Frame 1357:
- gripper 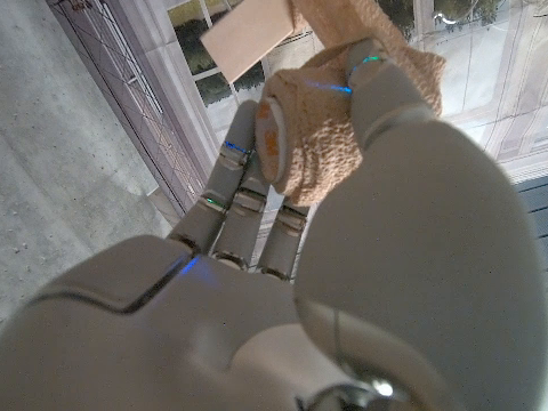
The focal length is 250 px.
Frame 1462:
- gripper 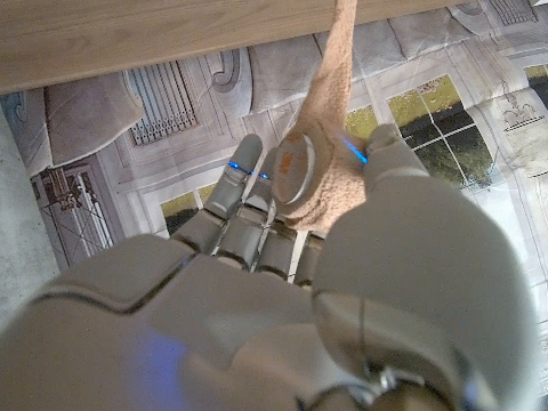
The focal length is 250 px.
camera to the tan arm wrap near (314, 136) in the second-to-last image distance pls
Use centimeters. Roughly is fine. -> The z-distance from the camera to the tan arm wrap near (314, 136) in the second-to-last image is 10 cm.
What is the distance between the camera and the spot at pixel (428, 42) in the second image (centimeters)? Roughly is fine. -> The photo places the spot at pixel (428, 42) in the second image at a depth of 60 cm.
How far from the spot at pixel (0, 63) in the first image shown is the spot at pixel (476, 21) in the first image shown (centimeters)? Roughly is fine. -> The spot at pixel (476, 21) in the first image shown and the spot at pixel (0, 63) in the first image shown are 95 cm apart.
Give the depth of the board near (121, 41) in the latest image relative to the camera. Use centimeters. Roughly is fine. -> The depth of the board near (121, 41) in the latest image is 47 cm.
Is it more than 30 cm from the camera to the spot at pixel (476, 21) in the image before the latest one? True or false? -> true
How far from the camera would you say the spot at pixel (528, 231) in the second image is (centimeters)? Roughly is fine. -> From the lens, the spot at pixel (528, 231) in the second image is about 51 cm away.
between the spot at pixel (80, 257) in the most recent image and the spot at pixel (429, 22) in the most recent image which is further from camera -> Of the spot at pixel (80, 257) in the most recent image and the spot at pixel (429, 22) in the most recent image, the more distant from the viewpoint is the spot at pixel (429, 22) in the most recent image.
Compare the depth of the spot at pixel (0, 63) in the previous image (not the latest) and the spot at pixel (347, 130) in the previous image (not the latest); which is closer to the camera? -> Of the spot at pixel (0, 63) in the previous image (not the latest) and the spot at pixel (347, 130) in the previous image (not the latest), the one in front from the camera's view is the spot at pixel (347, 130) in the previous image (not the latest).
